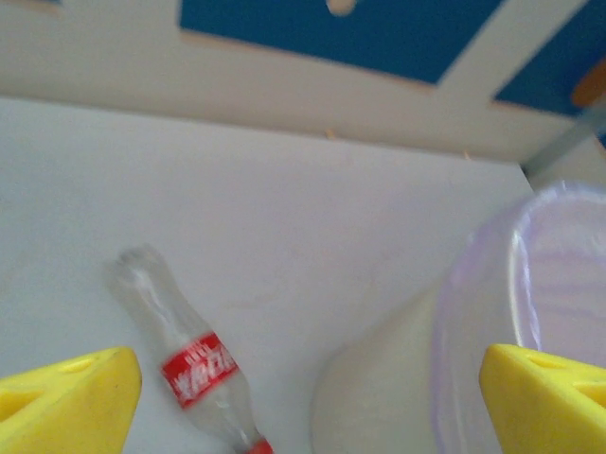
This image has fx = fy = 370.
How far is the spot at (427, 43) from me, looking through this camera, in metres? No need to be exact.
About 0.55 metres
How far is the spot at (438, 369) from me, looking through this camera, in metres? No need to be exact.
About 0.21 metres
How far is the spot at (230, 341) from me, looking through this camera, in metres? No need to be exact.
About 0.41 metres
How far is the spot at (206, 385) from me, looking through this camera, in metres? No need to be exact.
About 0.33 metres
